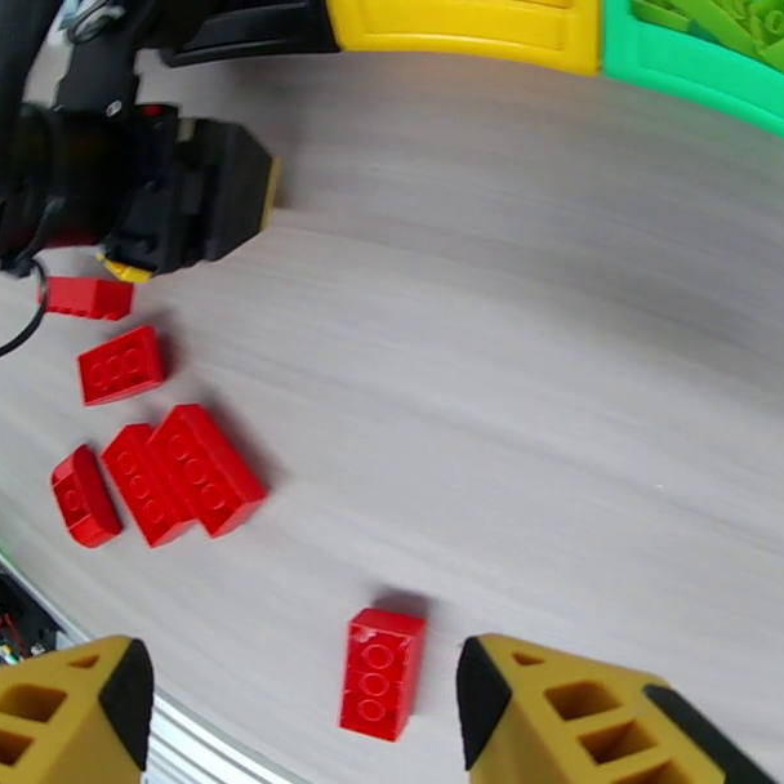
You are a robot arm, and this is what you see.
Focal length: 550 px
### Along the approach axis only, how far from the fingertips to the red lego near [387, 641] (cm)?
9 centimeters

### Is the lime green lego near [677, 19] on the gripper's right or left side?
right

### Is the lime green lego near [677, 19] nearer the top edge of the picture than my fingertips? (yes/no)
yes

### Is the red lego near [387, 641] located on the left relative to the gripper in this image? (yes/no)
no

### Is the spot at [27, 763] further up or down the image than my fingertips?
down

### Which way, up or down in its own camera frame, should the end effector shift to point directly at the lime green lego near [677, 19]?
up

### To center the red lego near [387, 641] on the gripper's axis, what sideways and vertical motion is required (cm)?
3 centimeters to the right; 11 centimeters down

